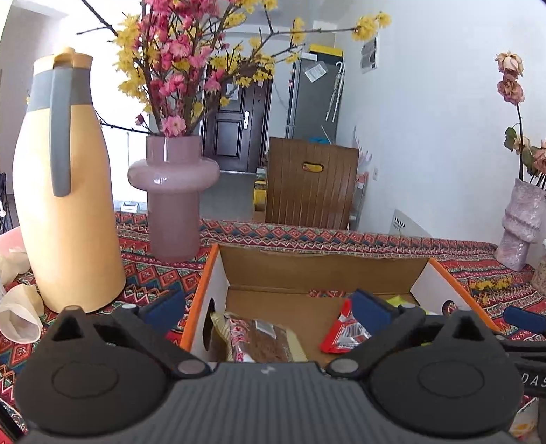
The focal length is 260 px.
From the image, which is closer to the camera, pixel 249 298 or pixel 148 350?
pixel 148 350

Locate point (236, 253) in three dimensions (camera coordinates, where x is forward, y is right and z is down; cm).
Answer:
(34.2, -4.9, 4.2)

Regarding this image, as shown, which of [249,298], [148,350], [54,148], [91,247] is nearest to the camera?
[148,350]

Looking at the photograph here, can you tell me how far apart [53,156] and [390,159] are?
180.4cm

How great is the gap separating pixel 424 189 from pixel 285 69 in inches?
145.42

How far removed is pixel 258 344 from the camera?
0.199 metres

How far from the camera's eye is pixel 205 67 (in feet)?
0.911

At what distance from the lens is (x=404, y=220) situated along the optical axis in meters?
1.393

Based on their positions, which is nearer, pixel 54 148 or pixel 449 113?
pixel 54 148

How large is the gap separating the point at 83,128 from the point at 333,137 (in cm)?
300.5

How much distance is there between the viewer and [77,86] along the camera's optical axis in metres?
0.195

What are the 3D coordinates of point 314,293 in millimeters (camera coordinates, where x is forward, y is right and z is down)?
(367, 60, 103)

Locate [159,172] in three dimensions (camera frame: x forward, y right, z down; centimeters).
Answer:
(34.6, -16.3, -7.1)

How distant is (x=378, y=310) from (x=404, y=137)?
5.369ft

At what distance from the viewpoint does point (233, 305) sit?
32.8cm

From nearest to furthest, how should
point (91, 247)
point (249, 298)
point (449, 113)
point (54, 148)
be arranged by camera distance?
point (54, 148) < point (91, 247) < point (249, 298) < point (449, 113)

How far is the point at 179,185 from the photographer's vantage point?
1.172ft

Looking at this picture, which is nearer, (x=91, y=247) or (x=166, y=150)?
(x=91, y=247)

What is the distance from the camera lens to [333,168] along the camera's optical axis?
3.664 feet

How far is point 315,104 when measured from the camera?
2.788 m

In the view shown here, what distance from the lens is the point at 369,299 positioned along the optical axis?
0.118 m

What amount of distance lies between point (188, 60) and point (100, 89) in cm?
282.7

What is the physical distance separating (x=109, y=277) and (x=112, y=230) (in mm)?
60
